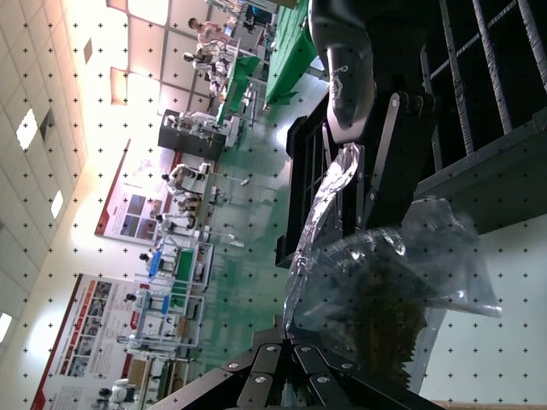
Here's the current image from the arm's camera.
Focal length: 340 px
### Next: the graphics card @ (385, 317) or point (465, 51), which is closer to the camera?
The graphics card @ (385, 317).

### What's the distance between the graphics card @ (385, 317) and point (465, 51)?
0.33 metres.

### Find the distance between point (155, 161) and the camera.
8.43 metres.

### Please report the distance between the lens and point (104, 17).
7.04 metres.

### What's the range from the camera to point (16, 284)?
5.95 metres.

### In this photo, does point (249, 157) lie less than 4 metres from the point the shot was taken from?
No.

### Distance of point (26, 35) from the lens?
4.62 metres.

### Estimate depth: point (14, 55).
4.46 metres.

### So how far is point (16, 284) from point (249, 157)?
4.77 metres.

